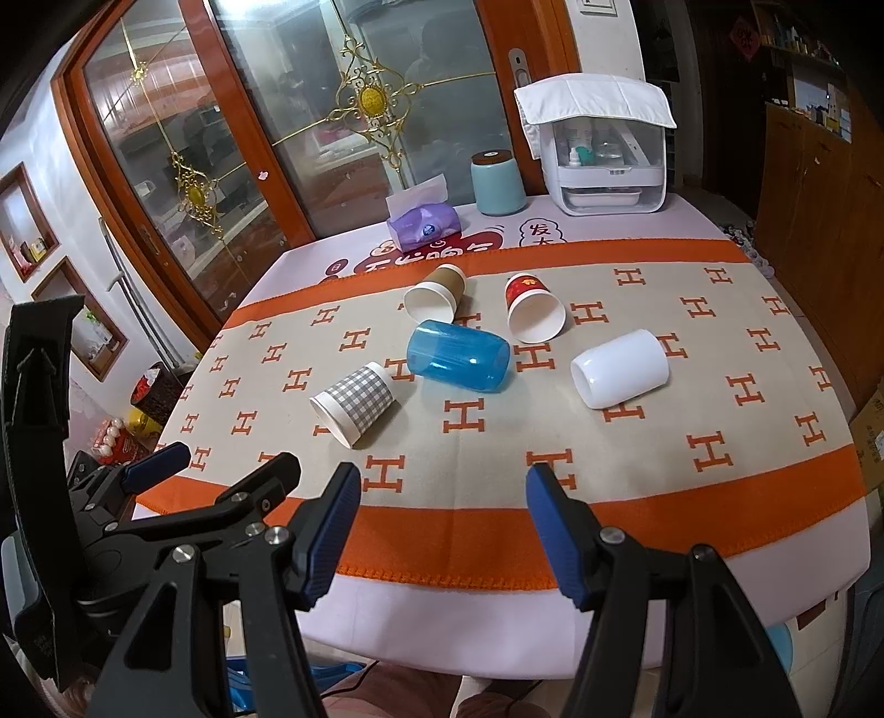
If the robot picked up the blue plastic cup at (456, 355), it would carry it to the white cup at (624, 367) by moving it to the right in the frame.
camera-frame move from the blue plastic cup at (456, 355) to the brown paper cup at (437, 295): 2 cm left, 9 cm up and 7 cm forward
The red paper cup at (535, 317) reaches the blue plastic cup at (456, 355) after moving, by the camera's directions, 10 cm left, 5 cm down and 3 cm back.
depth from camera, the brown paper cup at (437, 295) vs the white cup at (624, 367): farther
